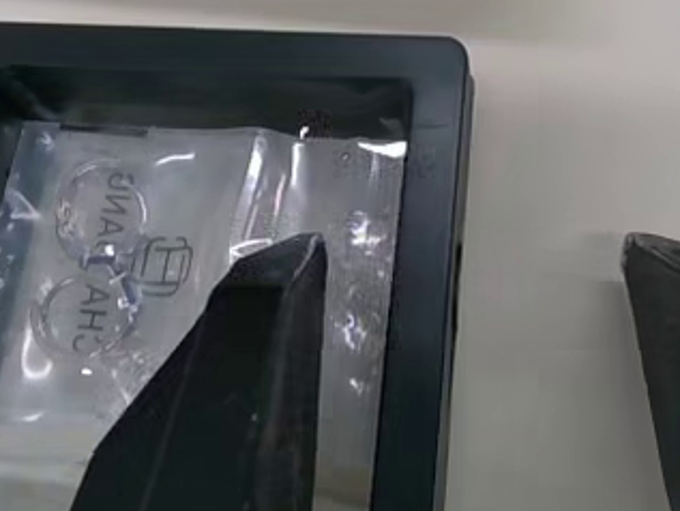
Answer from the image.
Seen from the camera, point (204, 336) lies at a depth of 7.4 cm.
The depth of point (438, 336) is 9.8 cm.
Of point (267, 54) and point (395, 11), the one nearer the lens is point (267, 54).
